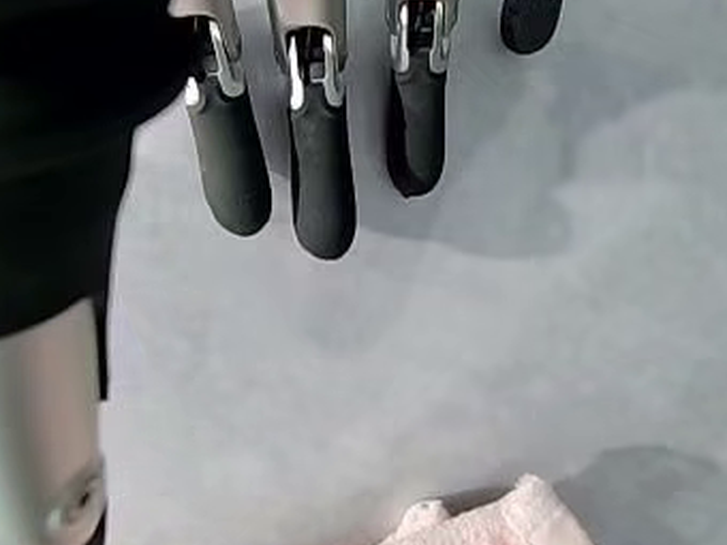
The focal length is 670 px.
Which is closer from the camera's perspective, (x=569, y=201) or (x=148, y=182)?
(x=148, y=182)

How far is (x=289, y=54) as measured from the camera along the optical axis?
143mm

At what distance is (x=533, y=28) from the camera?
0.169m

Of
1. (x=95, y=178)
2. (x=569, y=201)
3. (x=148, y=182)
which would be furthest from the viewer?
(x=569, y=201)

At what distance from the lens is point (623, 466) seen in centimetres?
27.3

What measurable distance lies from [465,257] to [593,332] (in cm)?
6.4

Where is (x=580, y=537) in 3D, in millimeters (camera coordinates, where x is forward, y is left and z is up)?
(227, -70, -85)

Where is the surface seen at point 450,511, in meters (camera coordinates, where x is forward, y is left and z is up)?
(0.246, -0.031, -0.084)

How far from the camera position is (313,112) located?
14.9 centimetres

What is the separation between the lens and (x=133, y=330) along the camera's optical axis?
0.175 metres

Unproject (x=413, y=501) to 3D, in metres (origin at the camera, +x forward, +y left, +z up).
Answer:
(0.237, -0.017, -0.078)

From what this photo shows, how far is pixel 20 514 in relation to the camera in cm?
7.4

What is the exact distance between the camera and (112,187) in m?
0.067

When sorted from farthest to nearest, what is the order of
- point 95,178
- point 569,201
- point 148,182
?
point 569,201 > point 148,182 > point 95,178

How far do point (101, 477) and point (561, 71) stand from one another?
0.539ft

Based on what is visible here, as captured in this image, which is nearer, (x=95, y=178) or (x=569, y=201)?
(x=95, y=178)

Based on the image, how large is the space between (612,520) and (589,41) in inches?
7.58

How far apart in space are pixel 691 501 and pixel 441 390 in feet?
0.494

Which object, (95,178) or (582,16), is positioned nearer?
(95,178)

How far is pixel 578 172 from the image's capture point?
0.210m

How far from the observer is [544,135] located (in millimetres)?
200
